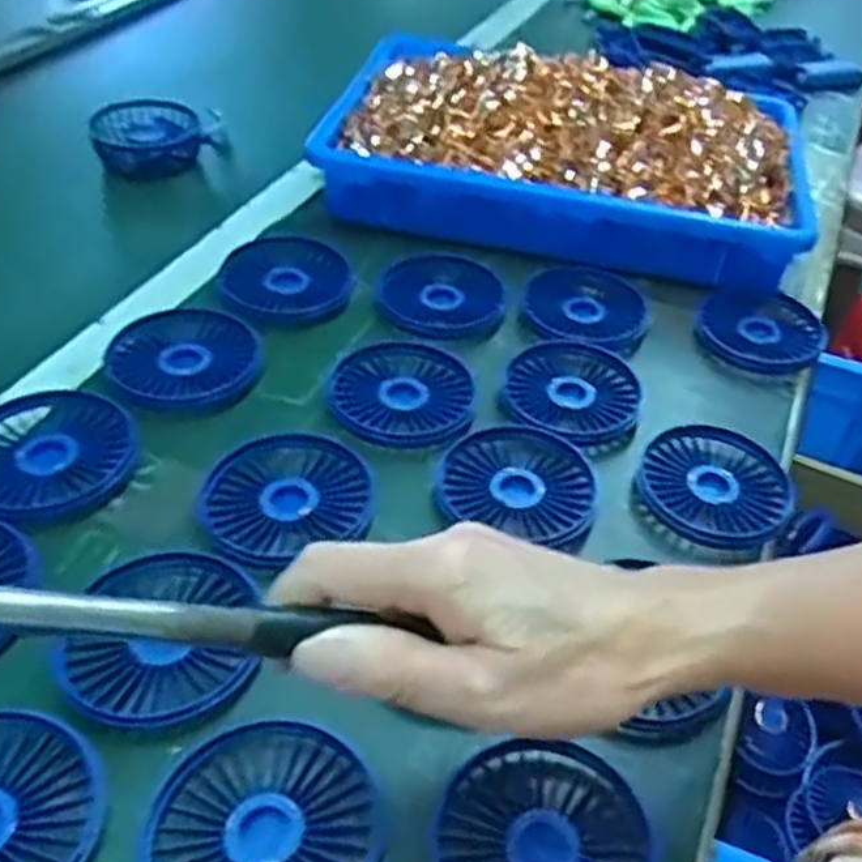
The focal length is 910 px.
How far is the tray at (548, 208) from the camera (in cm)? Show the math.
Endpoints: (306, 140), (818, 227)
True size: about 41.9 cm
Size in pixels = sqrt((818 - 306)^2 + (227 - 140)^2) = 519 px
Distance = focal length * true size / size in pixels = 910 * 41.9 / 519 = 73.5 cm
